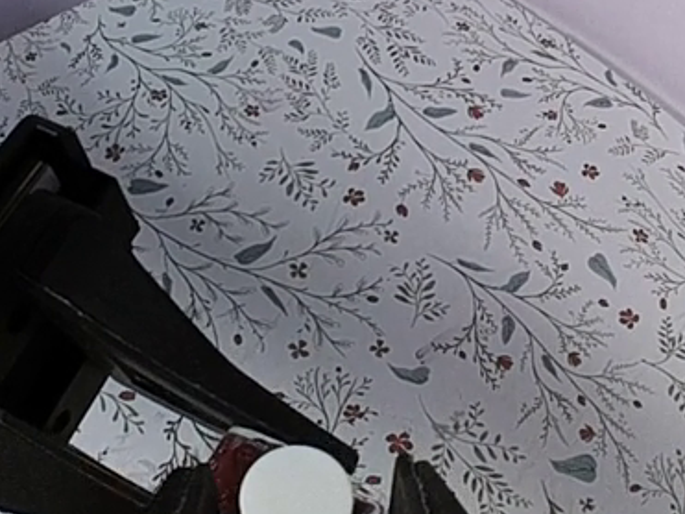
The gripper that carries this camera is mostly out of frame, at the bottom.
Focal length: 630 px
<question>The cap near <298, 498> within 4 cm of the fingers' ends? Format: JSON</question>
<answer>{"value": true}</answer>
